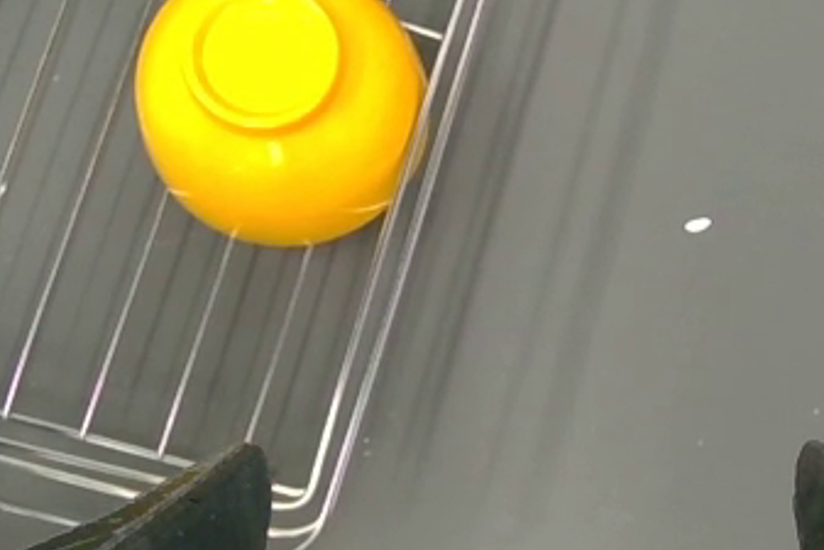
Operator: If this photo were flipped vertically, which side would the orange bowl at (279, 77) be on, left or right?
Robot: left
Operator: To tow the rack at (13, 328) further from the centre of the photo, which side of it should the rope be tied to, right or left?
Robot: left
